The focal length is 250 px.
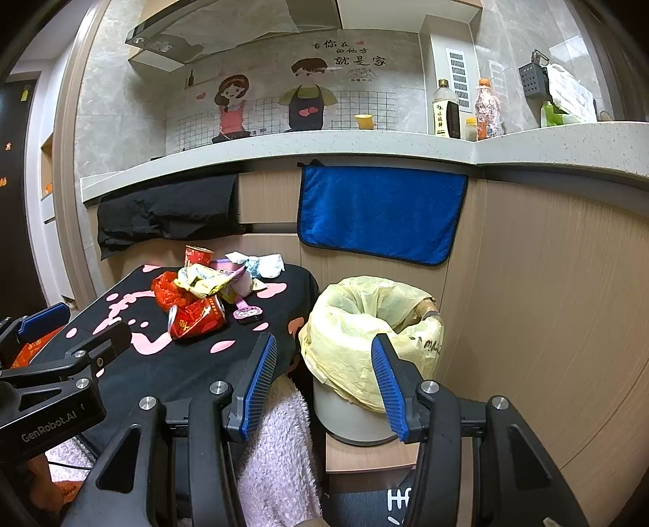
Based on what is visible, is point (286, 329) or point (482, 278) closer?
point (286, 329)

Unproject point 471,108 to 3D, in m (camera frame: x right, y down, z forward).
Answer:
(0.564, -0.633, 0.669)

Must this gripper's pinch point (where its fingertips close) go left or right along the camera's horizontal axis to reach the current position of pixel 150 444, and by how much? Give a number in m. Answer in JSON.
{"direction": "left", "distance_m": 0.052}

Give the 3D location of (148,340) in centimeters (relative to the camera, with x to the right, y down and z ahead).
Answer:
(-31.8, 12.0, 36.0)

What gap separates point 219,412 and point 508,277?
1.522 feet

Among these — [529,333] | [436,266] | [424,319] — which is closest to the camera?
[529,333]

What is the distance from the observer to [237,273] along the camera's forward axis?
1.485ft

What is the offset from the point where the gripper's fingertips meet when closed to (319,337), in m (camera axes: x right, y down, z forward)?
(-0.007, 0.062, 0.252)

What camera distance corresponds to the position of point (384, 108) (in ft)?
2.951

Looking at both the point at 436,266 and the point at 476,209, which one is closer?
the point at 476,209

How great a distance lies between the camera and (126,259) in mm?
716

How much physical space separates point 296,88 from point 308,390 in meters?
1.181

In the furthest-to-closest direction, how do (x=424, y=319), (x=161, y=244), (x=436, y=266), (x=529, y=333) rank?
(x=161, y=244) > (x=436, y=266) > (x=424, y=319) > (x=529, y=333)

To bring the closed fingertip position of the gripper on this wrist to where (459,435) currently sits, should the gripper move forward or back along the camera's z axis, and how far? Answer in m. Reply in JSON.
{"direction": "back", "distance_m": 0.076}

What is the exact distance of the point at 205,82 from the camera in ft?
3.027

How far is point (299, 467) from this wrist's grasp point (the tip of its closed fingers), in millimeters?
207

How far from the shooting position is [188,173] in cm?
55.9

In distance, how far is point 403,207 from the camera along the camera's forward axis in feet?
1.708

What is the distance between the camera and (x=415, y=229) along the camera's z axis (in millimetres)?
534

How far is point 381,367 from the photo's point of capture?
10.3 cm

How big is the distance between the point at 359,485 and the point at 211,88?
1.682m

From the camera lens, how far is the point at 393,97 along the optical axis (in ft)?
2.855

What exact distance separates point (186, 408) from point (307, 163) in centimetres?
55.6

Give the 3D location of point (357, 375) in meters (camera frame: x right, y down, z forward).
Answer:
(0.050, 0.150, 0.348)

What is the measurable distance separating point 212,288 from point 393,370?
38.1 centimetres

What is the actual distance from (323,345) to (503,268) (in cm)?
35.3

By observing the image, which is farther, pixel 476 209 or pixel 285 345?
pixel 476 209
